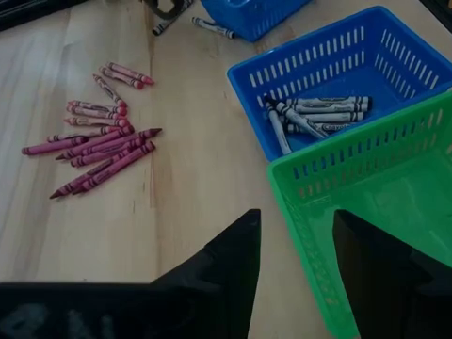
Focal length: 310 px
Can you tell me which way the gripper should slide sideways to avoid the blue basket located at x=363, y=56? Format: JSON
=> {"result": "left"}
quick one: does the green basket located at x=432, y=170 move right or left to get to the blue basket located at x=363, y=56? Format: JSON
=> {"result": "left"}
vertically in the picture, does the blue basket located at x=363, y=56 go down or up to reach the green basket located at x=432, y=170? Format: JSON
=> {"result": "down"}
Considering only down and up in the image, which one backs the gripper off from the silver-grey crayon located at x=210, y=26? Format: JSON
=> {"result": "down"}
